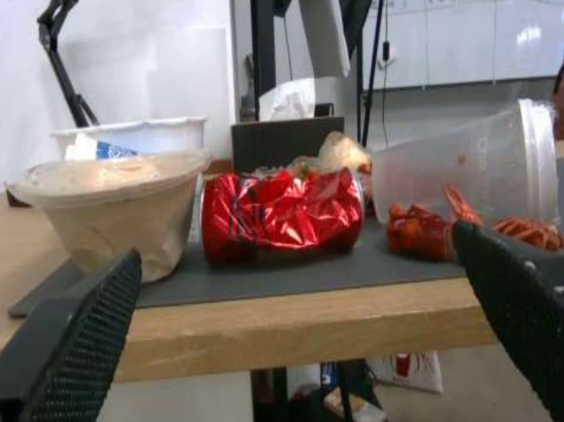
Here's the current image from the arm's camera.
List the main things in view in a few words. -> lidded bowl, crushed can, tipped plastic cup, crayfish scraps, gray mat, wooden table, black gripper fingers
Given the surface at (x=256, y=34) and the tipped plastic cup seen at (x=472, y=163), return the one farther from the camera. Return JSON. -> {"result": "surface at (x=256, y=34)"}
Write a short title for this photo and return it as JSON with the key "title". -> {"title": "Crushed Can and Food Waste on a Table"}
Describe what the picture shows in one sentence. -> Between two black gripper fingers, a wooden table with a dark gray mat holds a lidded bowl, a crushed red can, a tipped clear plastic cup and red shellfish scraps.
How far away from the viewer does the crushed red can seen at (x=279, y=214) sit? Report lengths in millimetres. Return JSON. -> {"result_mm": 320}
